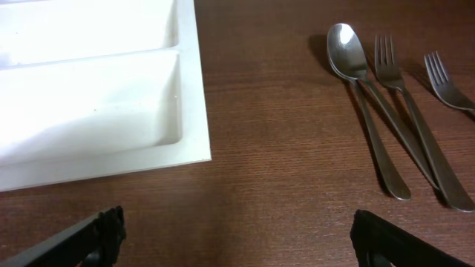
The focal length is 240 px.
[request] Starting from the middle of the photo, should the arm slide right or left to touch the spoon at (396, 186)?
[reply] right
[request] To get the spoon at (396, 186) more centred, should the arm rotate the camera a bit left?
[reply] no
